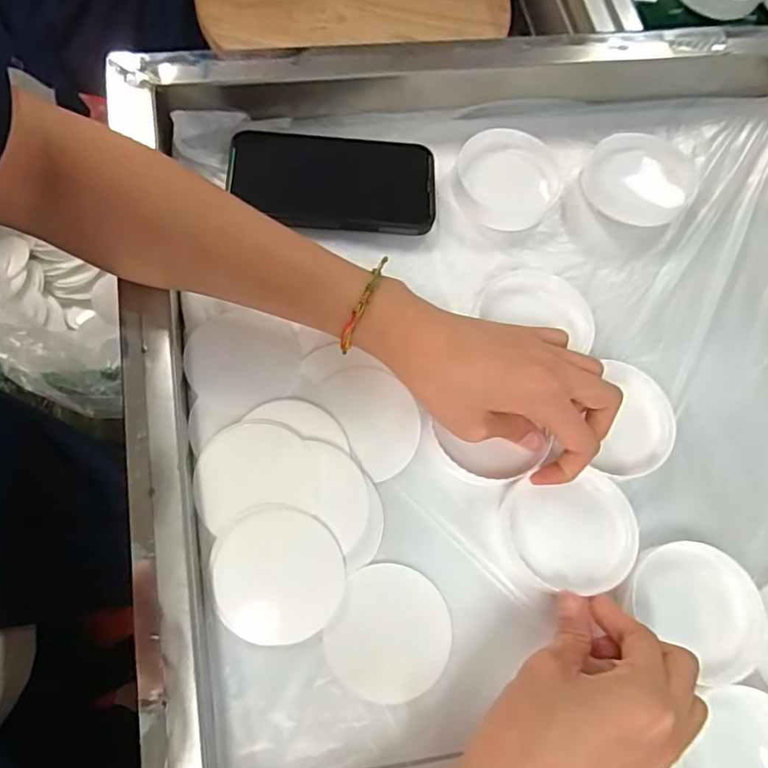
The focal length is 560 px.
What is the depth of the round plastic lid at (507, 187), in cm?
41.8
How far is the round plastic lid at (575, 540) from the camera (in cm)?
33.9
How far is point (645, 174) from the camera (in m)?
0.422
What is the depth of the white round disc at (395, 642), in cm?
31.8
